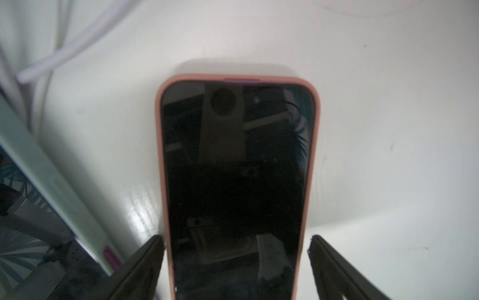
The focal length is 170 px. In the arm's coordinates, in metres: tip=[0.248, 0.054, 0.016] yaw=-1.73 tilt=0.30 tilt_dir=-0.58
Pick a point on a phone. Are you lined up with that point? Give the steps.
Phone: pixel (237, 126)
Going straight down, the gripper lands at: (236, 243)
Gap right in the picture ≈ -0.001 m
Gap up in the picture ≈ 0.062 m
Picture right, in the arm's axes = (cos(yaw), sin(yaw)) = (cos(-1.73), sin(-1.73)) = (-0.159, -0.987)
Picture up, in the arm's axes = (-sin(yaw), cos(yaw)) = (0.987, -0.159)
Move = gap right × picture right + gap up × picture up = -0.001 × (-0.159, -0.987) + 0.062 × (0.987, -0.159) = (0.061, -0.009) m
Goal = tip + move = (0.248, 0.054) + (0.061, -0.009) = (0.309, 0.045) m
Length of the move = √(0.061² + (-0.009)²) = 0.062 m
Lined up (within 0.02 m)? 0.062 ≥ 0.02, so no
